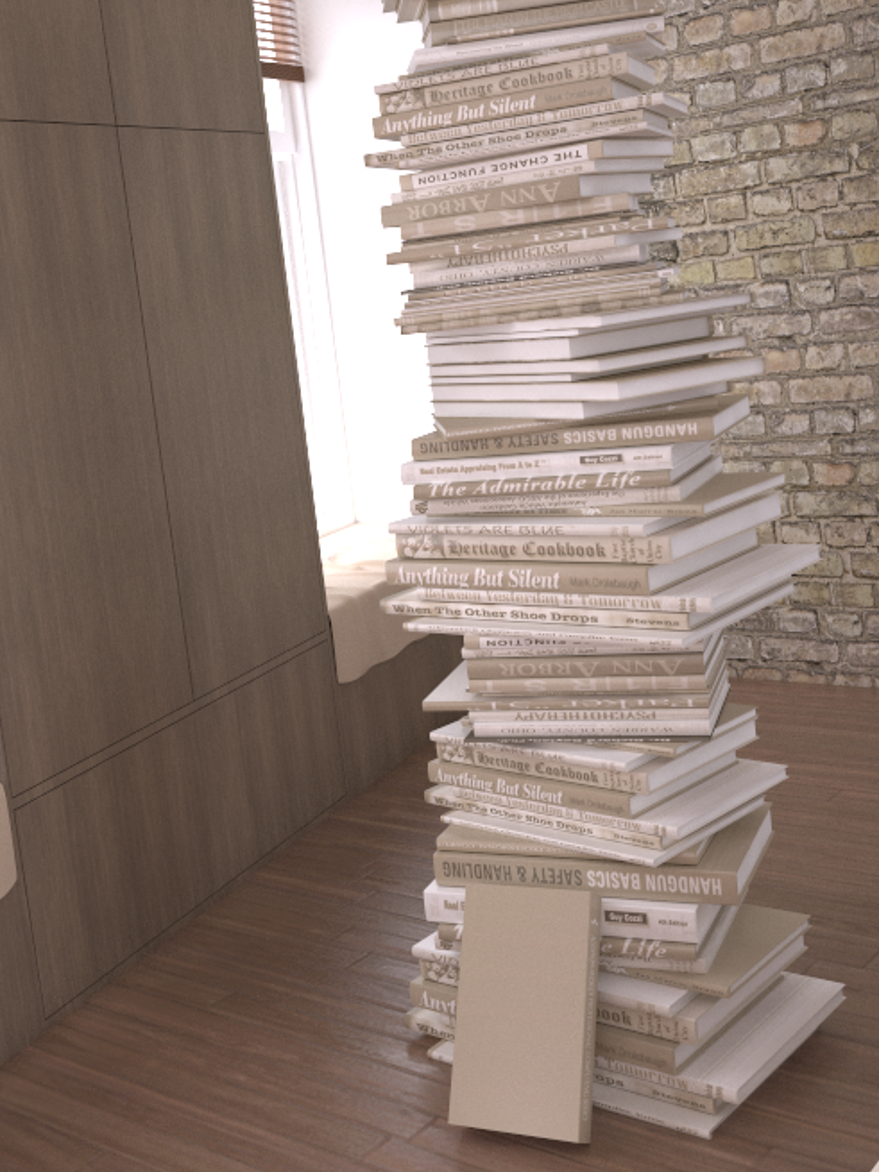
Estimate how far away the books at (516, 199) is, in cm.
279.0
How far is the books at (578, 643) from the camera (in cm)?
279.8
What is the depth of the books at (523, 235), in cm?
278.3
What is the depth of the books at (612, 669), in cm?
282.5
